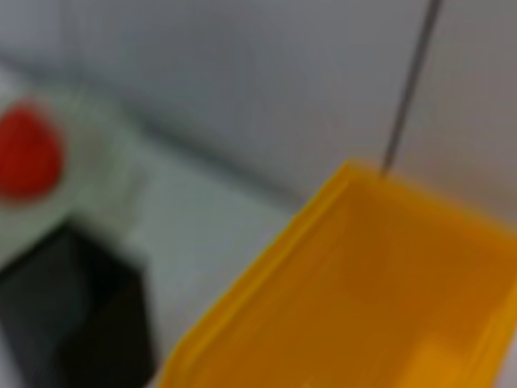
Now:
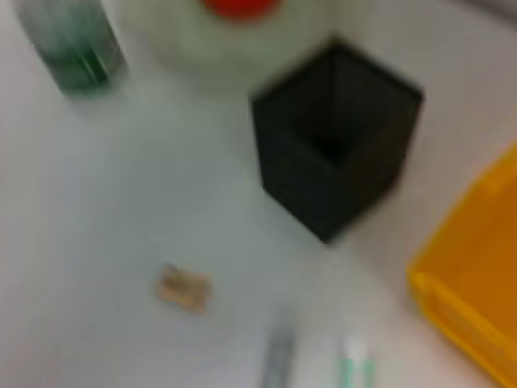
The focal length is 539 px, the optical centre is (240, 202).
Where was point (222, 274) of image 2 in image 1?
out of view
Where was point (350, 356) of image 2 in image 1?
out of view
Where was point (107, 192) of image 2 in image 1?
out of view
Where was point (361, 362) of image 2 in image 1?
out of view
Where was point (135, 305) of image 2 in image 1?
out of view
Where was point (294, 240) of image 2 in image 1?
out of view
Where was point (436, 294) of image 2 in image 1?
out of view
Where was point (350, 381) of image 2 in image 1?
out of view
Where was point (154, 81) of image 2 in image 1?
out of view
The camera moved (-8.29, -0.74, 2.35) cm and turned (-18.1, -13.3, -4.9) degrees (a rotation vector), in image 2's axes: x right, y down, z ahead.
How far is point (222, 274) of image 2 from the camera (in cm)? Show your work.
In image 1: out of view, so can't triangulate
Depth ≈ 38.1 cm
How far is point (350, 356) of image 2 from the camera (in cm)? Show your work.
In image 1: out of view, so can't triangulate
Depth ≈ 33.1 cm
